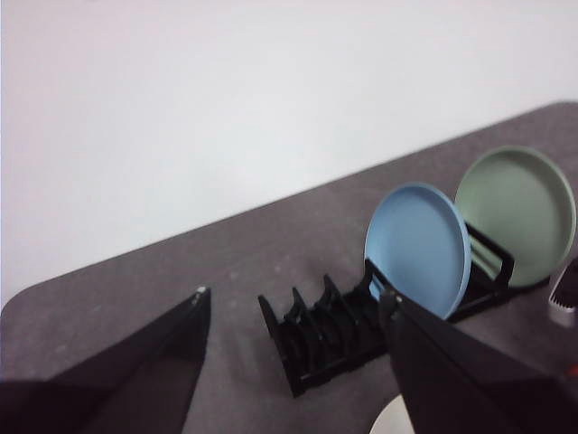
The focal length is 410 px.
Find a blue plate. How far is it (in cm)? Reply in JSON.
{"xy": [416, 241], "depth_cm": 58.3}
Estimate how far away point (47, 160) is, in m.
0.74
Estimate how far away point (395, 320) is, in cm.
11.5
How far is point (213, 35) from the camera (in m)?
0.73
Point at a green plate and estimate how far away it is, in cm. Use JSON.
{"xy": [515, 196], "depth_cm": 60.5}
